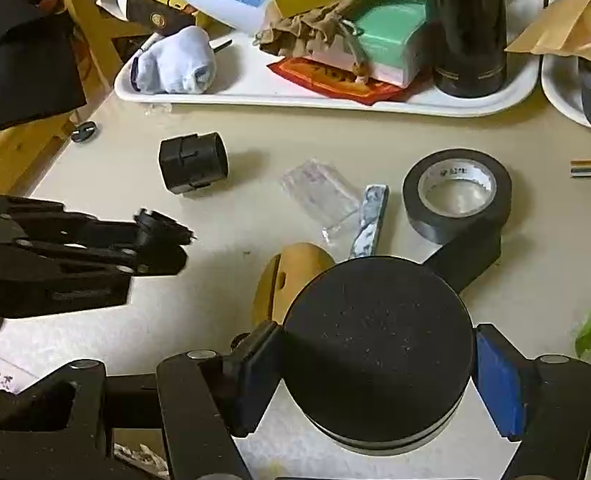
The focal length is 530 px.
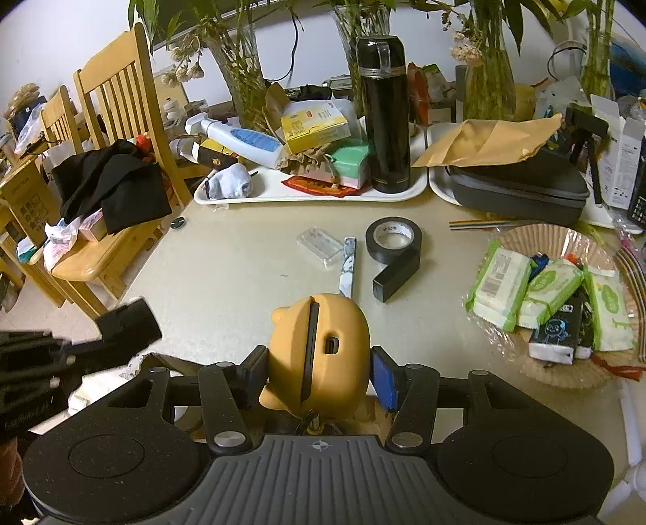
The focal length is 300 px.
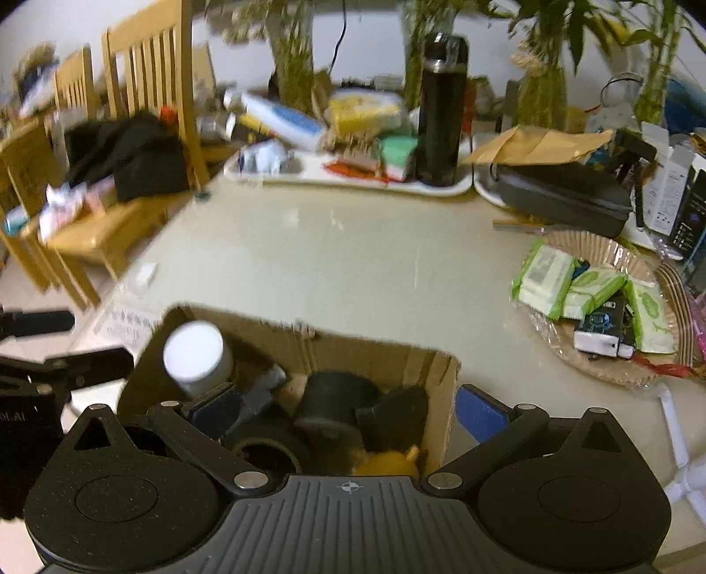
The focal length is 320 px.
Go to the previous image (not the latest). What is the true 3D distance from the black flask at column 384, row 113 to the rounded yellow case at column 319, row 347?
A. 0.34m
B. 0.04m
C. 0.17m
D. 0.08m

A. 0.34m

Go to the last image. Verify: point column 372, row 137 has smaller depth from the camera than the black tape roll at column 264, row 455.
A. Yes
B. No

B. No

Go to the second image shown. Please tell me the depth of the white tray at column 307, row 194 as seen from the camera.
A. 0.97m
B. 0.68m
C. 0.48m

C. 0.48m

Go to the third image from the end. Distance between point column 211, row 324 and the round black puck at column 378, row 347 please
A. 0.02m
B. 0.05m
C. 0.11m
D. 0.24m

D. 0.24m

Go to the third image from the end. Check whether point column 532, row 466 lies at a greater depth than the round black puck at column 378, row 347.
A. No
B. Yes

A. No

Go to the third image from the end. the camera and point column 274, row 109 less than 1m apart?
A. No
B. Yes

B. Yes

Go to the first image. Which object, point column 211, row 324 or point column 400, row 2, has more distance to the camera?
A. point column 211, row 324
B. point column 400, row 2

B. point column 400, row 2

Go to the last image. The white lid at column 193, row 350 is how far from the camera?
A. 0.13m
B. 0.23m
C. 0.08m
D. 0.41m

B. 0.23m

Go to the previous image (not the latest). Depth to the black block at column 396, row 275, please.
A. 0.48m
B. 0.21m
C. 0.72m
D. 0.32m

D. 0.32m

